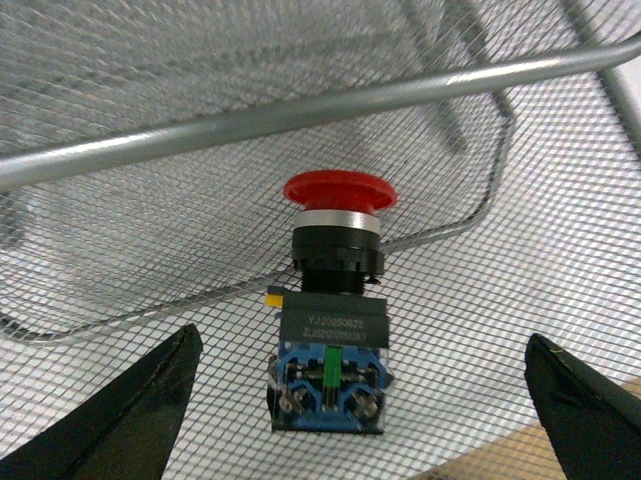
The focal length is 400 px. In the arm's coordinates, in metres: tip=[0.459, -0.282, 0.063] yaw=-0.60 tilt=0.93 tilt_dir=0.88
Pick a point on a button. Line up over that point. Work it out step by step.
Button: pixel (333, 301)
Going straight down, the gripper lands at: (348, 335)
Offset right in the picture: about -0.005 m
Offset up in the picture: about 0.010 m
Picture right, in the arm's axes = (cos(yaw), sin(yaw)) = (cos(-0.60), sin(-0.60)) = (0.825, -0.565)
Picture up, in the arm's axes = (-sin(yaw), cos(yaw)) = (0.565, 0.825)
Move = offset right * picture right + offset up * picture up = -0.005 * (0.825, -0.565) + 0.010 * (0.565, 0.825) = (0.002, 0.011) m
Goal = tip + move = (0.459, -0.282) + (0.002, 0.011) = (0.461, -0.271) m
Distance to move = sqrt(0.002^2 + 0.011^2) = 0.011 m
Lined up to begin with (within 0.02 m)? 0.011 < 0.02, so yes
